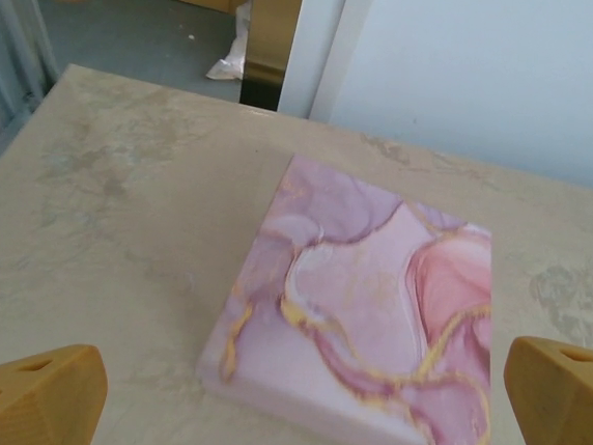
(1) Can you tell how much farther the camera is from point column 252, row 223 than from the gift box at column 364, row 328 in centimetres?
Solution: 10 centimeters behind.
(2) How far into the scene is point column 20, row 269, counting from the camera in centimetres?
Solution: I'd say 27 centimeters.
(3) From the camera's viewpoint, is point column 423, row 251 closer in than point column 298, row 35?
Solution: yes
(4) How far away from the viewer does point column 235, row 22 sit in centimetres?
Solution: Maybe 180 centimeters.
